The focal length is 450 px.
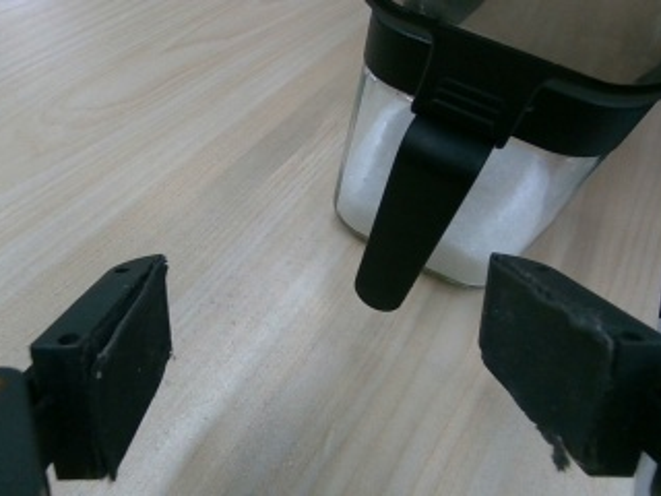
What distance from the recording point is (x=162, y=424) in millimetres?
124

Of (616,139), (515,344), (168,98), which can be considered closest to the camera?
(515,344)

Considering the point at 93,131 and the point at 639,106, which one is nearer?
the point at 639,106

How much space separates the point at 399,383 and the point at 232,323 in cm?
5.8

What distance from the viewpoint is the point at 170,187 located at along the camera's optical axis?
0.586ft

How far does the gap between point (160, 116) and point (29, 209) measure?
0.073 meters

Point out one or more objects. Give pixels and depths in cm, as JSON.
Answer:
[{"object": "jar", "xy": [484, 222], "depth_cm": 14.2}]

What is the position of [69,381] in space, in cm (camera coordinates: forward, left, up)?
(6.0, 3.7, -1.9)

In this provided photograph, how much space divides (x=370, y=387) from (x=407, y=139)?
7.8 centimetres

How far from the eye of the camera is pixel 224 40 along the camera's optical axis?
0.255m

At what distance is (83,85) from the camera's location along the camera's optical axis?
21.0cm

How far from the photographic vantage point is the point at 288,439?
0.129 meters

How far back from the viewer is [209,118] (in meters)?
0.209

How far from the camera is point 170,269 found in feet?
0.511

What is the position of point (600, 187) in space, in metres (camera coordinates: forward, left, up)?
(0.220, -0.125, 0.028)

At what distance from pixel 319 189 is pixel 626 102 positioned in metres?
0.114

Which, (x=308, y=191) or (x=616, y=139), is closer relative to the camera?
(x=616, y=139)

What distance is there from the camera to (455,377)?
0.491 ft
